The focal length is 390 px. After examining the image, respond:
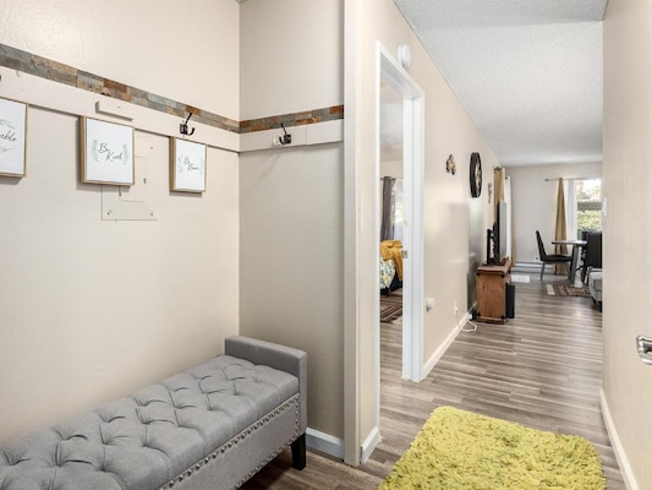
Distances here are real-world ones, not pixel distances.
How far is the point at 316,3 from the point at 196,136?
907 millimetres

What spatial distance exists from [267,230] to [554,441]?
74.0 inches

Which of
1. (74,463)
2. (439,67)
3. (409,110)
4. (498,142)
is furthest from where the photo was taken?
(498,142)

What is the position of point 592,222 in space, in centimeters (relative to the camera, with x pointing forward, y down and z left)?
(897, -52, -603)

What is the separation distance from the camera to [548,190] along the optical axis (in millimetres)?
9210

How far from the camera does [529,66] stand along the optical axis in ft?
10.9

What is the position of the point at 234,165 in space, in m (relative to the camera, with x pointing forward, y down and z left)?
(2.16, -0.45, 0.52)

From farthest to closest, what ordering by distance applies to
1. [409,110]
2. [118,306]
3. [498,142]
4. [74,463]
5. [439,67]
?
[498,142]
[439,67]
[409,110]
[118,306]
[74,463]

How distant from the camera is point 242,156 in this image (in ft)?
7.18

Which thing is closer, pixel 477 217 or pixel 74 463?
pixel 74 463

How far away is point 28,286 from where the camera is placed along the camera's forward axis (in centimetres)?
131

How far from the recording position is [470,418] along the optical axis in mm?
2310

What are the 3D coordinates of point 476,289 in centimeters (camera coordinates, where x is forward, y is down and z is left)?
(493, 56, -188)

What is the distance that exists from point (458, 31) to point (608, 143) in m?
1.25

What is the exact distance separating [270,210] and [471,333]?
297 centimetres

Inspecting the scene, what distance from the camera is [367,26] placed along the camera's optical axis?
1933 millimetres

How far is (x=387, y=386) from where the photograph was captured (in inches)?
110

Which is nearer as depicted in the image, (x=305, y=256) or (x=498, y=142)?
(x=305, y=256)

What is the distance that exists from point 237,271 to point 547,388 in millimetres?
2303

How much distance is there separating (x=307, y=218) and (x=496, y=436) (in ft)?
5.06

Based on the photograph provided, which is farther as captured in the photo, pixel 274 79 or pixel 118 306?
pixel 274 79

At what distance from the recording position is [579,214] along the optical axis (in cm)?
907

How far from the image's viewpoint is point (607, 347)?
2.36 metres
